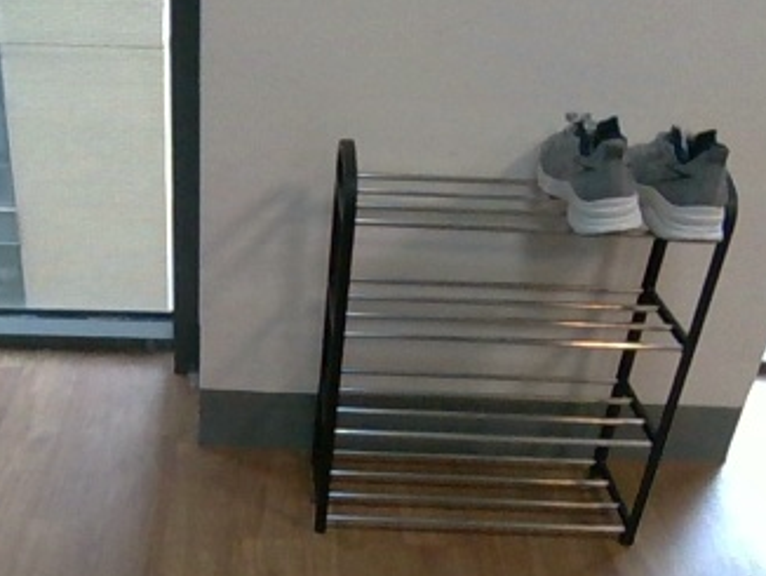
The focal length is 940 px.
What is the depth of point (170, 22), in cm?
142.5
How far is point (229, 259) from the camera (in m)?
1.275
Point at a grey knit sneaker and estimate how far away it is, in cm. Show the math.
Location: (583, 161)
Opposite edges: (572, 113), (596, 233)
Size in pixels = sqrt((596 - 572)^2 + (233 - 113)^2) = 122 px
Physical size ≈ 14.9 cm
Distance = focal length * physical size / size in pixels = 940 * 14.9 / 122 = 114.8 cm
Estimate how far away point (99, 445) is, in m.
1.391
